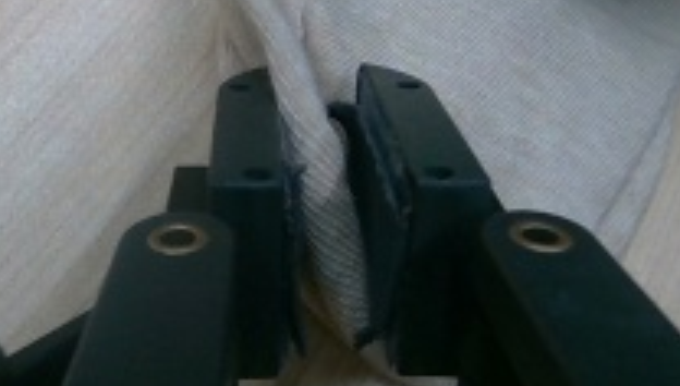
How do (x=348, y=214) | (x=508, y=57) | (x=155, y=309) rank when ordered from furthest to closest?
(x=508, y=57), (x=348, y=214), (x=155, y=309)

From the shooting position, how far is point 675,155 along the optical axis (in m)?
0.131

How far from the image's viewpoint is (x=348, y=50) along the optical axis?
0.108m

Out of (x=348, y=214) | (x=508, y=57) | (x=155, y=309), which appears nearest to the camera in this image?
(x=155, y=309)

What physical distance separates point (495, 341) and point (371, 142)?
2.9cm

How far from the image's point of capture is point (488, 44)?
0.114 m

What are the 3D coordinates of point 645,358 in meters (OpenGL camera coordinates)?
(0.023, -0.013, -0.058)

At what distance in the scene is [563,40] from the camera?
11.9 centimetres

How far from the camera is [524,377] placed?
2.49 inches

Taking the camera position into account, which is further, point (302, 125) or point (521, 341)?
point (302, 125)

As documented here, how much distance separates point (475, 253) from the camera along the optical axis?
0.238 ft

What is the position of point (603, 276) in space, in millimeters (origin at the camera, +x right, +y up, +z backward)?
(23, -7, -67)

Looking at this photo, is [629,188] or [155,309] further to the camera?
[629,188]

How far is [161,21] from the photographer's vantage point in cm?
11.7

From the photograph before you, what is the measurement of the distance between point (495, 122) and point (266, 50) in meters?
0.037

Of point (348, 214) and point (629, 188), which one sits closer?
point (348, 214)

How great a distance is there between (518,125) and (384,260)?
39 mm

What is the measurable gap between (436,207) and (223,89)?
3.5 cm

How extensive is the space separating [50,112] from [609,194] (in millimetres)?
88

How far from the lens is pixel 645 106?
4.86 inches

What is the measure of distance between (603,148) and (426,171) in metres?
0.049

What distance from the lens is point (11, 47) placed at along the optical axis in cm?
10.9

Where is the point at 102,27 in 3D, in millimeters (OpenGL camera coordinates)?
(-40, 28, -114)
